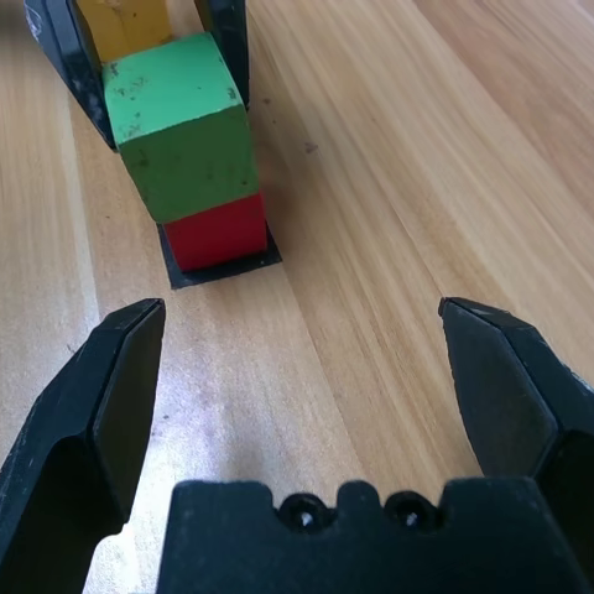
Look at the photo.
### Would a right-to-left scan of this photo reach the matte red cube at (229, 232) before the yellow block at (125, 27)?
yes

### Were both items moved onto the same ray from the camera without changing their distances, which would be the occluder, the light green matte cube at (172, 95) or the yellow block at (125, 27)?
the light green matte cube

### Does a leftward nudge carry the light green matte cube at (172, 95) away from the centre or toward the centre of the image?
away from the centre

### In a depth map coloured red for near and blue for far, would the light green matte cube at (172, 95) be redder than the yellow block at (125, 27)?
yes

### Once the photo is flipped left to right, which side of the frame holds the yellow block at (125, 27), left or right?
right

